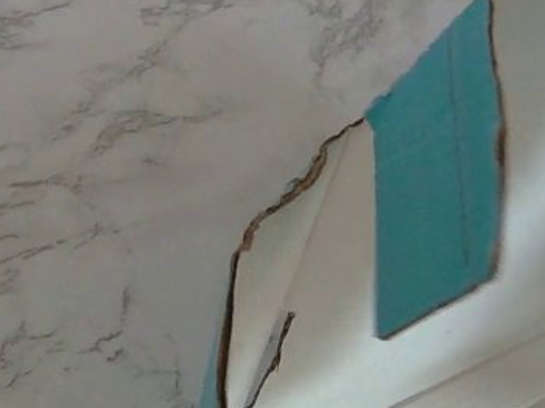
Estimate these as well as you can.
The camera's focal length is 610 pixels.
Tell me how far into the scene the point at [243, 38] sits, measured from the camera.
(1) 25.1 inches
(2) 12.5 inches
2
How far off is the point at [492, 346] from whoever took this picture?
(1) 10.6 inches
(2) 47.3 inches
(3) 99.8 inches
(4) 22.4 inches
1
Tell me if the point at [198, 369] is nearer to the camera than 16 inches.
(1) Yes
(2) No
1
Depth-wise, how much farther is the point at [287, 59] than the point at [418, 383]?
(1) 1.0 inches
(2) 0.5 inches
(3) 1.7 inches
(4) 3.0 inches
4
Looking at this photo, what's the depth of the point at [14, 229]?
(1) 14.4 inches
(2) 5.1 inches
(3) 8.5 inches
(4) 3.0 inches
3
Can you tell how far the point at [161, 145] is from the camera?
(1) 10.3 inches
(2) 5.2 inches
1
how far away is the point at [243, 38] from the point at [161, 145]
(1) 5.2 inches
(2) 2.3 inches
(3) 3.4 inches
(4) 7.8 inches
3
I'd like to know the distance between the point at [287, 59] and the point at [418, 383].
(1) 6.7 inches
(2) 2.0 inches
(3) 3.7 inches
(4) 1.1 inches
1
